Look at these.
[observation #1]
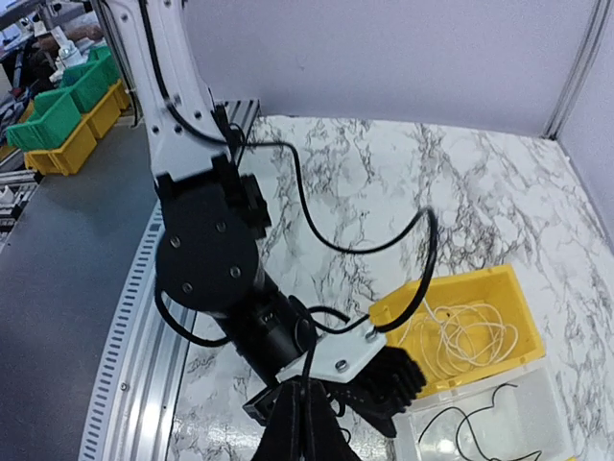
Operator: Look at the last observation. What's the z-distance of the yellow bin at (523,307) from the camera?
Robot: That's 31.0 cm.
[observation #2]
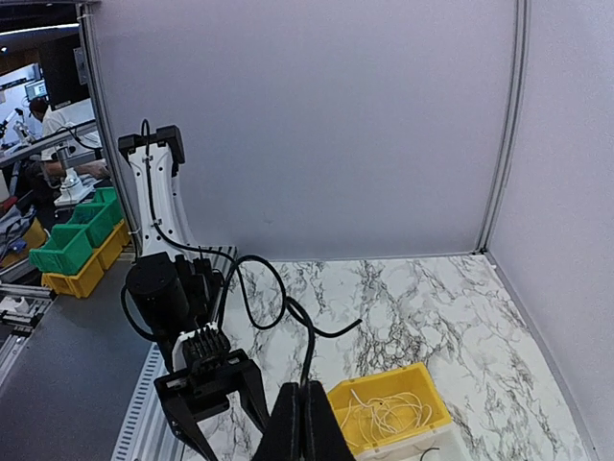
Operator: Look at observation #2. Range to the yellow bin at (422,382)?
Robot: It's roughly 47.0 cm from the lens.
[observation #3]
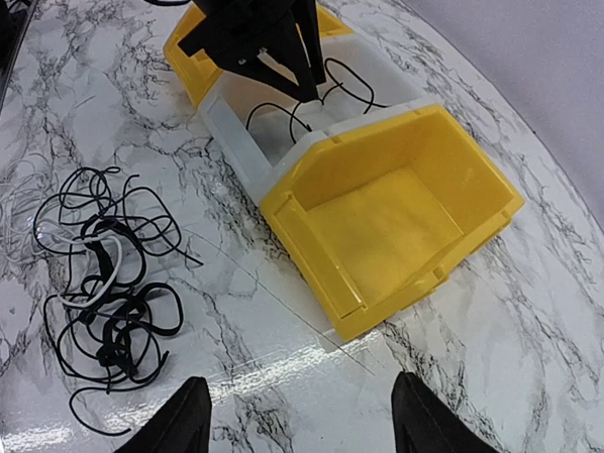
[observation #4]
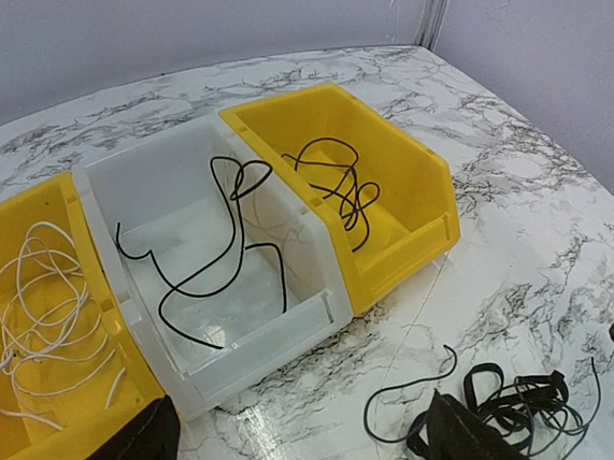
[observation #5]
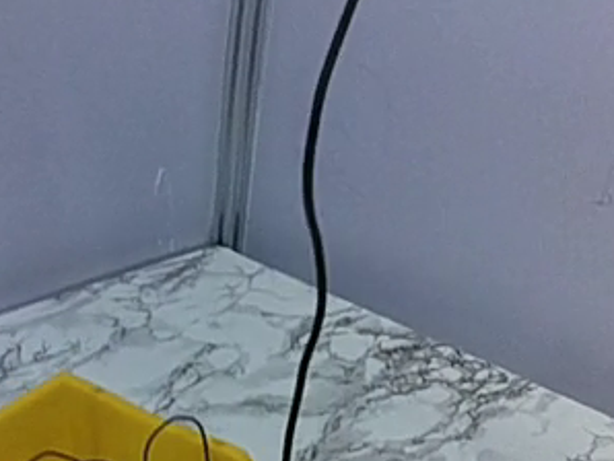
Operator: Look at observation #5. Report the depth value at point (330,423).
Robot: 52.9 cm or so.
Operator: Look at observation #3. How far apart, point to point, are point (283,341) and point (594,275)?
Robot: It's about 38.8 cm.
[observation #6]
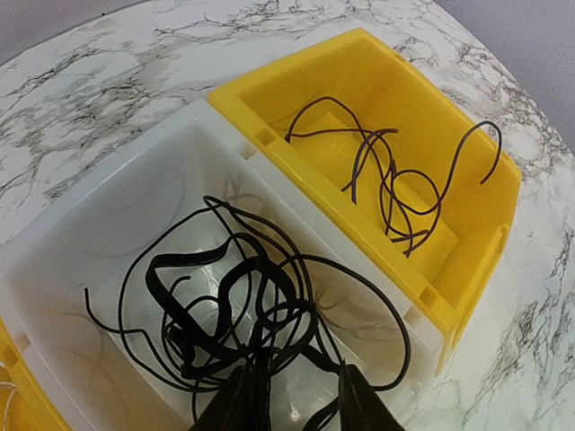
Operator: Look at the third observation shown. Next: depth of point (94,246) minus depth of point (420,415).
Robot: Around 14.3 cm, I think.
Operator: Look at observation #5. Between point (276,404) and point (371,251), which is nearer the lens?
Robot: point (276,404)
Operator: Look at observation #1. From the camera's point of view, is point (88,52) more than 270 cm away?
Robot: No.
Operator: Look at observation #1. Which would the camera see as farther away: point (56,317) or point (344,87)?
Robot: Probably point (344,87).
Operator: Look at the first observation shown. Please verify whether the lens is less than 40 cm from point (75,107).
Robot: No.
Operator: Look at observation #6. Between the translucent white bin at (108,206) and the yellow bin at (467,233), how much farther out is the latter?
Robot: Roughly 9.7 cm farther from the camera.
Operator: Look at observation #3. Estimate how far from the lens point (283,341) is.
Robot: The camera is 24.2 cm from point (283,341).
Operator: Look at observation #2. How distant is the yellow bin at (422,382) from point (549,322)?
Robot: Estimated: 36.2 cm.
